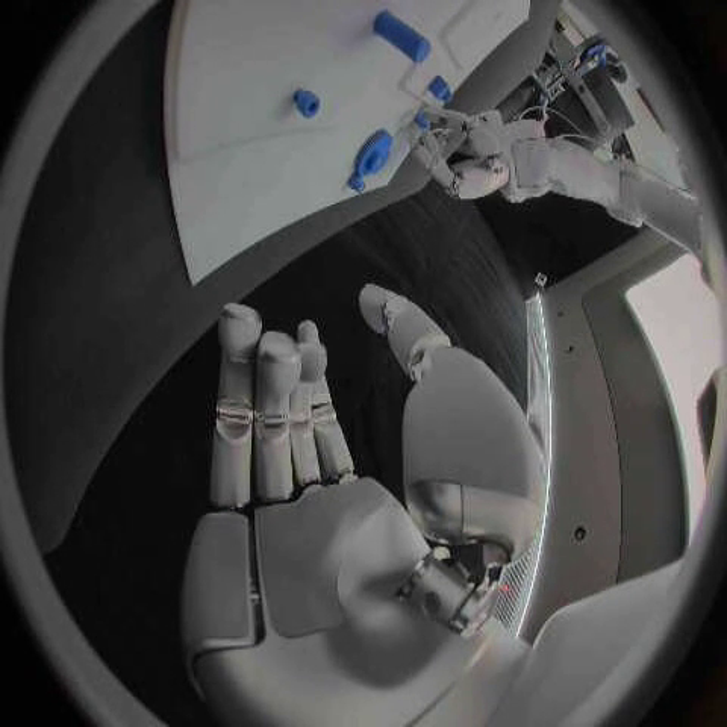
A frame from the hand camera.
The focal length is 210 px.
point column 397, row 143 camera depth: 0.244 m
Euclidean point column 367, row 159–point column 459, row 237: 1.508 m
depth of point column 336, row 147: 0.171 m
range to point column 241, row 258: 0.217 m
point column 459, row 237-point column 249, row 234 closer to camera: point column 249, row 234
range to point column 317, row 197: 0.226 m
